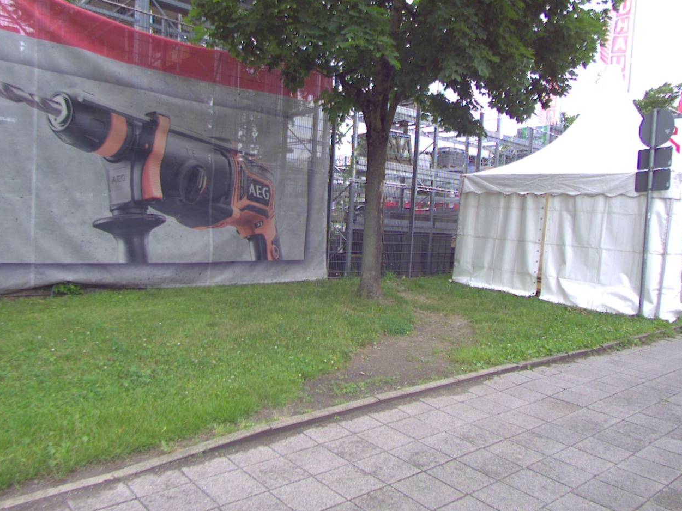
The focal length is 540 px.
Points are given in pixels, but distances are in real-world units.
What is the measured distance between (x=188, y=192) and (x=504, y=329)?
5.13 meters

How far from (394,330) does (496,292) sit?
391cm

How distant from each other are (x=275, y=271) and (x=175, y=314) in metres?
3.67

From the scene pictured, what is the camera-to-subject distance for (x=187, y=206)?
338 inches

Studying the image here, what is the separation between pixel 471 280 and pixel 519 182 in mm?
2161

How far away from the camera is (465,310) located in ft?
27.9

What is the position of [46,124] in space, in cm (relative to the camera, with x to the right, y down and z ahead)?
(-398, -170, 703)

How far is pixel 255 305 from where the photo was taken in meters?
7.19

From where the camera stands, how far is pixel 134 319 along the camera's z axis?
5.96 metres

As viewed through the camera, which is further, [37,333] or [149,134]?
[149,134]

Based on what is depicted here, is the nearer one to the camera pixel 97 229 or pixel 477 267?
pixel 97 229

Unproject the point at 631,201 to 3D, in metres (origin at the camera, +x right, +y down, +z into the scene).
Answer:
(4.85, -0.87, 9.44)

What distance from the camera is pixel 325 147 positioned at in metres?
10.4

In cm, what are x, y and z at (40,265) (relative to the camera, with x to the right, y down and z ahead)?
(-408, 13, 707)

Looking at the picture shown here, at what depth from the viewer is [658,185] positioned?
29.5 feet

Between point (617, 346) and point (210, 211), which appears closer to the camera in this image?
point (617, 346)

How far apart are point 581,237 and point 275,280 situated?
556 centimetres

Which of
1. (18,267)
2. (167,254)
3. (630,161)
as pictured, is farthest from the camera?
(630,161)

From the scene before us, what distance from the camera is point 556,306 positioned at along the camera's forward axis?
920 cm

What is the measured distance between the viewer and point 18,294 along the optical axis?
22.9 ft

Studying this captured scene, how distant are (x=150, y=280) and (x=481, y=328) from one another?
16.0 ft

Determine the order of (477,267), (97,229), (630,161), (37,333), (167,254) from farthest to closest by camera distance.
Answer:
(477,267) > (630,161) > (167,254) > (97,229) > (37,333)

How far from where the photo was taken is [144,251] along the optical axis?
8.06 m
